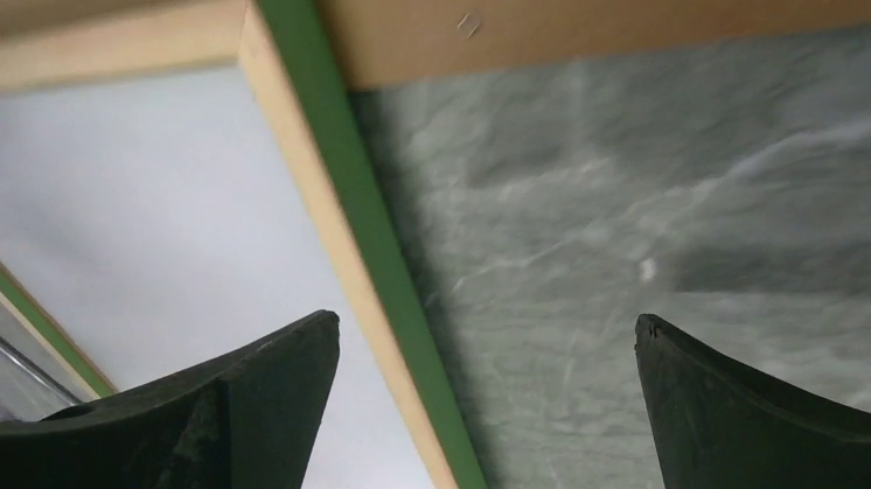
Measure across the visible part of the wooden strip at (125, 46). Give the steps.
Real size ≈ 1.8 cm
Edges: (119, 14), (131, 74)
Apparent size = √((131 − 119)² + (74 − 14)²) = 61 px
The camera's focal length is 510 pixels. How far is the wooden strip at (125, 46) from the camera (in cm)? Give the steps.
Distance = focal length × real size / apparent size = 510 × 1.8 / 61 = 15.0 cm
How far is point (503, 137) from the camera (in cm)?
15.0
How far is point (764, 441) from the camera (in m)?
0.075
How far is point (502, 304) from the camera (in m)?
0.190
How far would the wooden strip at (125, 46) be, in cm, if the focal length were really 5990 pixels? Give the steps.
Distance = focal length × real size / apparent size = 5990 × 1.8 / 61 = 176.8 cm
